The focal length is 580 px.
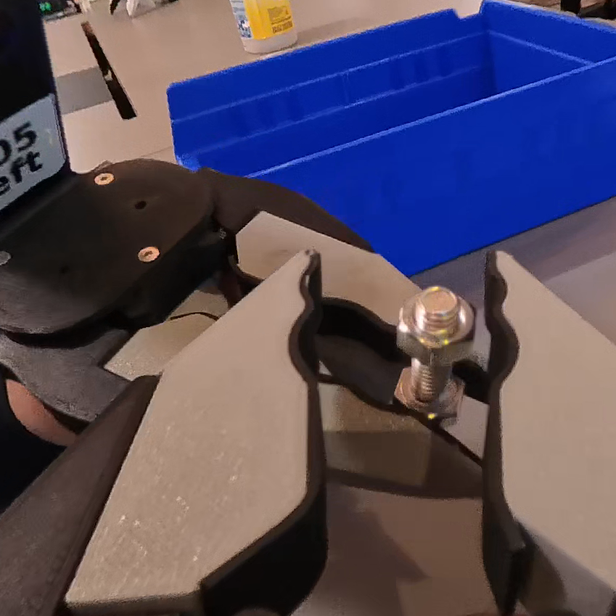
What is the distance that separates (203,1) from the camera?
1.42 m

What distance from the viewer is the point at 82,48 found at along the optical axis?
125.3 centimetres

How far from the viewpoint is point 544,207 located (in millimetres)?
369

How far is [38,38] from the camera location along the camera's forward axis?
16.1 cm

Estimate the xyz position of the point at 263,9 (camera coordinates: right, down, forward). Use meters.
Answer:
(-0.053, -0.436, 0.876)

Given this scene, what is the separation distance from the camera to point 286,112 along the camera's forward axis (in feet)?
1.60

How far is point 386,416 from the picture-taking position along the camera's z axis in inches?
5.46

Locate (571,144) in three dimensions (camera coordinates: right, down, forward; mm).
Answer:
(166, -103, 341)

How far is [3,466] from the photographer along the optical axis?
0.971 feet

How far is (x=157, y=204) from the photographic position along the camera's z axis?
0.19m

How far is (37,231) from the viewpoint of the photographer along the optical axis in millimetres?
190
